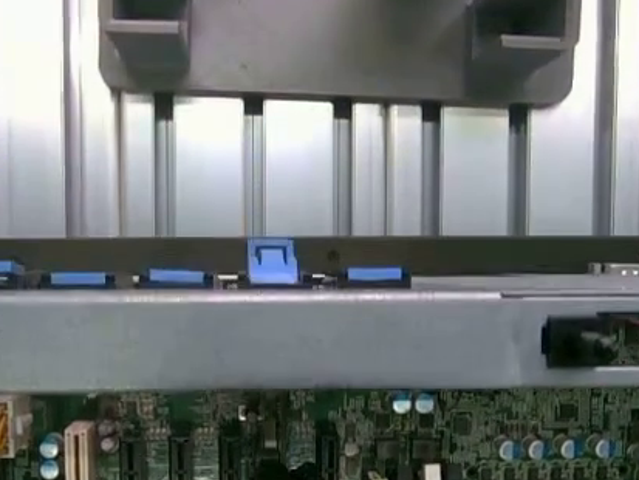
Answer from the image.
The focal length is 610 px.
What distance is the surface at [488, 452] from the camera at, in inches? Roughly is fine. 10 in
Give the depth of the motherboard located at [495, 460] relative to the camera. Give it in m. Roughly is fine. 0.26 m
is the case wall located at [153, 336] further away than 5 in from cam nope
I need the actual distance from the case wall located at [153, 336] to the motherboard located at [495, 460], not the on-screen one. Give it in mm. 205 mm
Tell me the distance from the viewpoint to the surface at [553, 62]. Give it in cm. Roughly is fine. 29 cm
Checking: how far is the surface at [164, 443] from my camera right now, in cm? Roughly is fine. 24 cm
